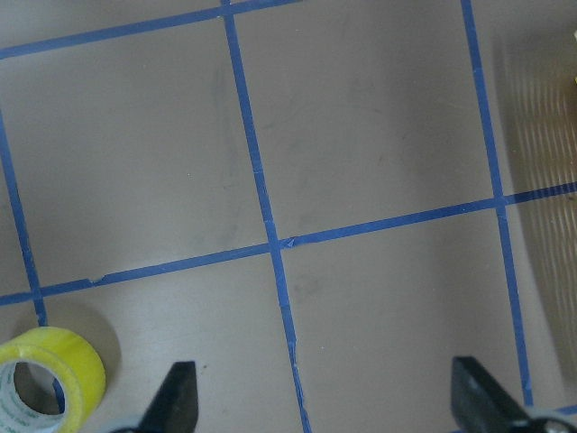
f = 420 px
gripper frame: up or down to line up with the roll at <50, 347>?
down
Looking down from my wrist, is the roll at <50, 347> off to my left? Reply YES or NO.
YES
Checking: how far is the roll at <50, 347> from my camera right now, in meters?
0.390 meters
